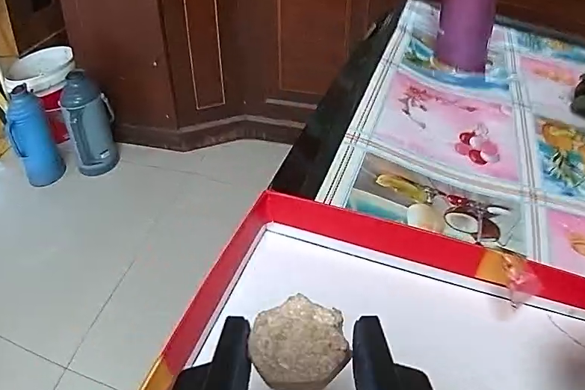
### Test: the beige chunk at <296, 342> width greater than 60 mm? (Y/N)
N.

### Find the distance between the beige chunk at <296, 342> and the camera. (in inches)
4 in.

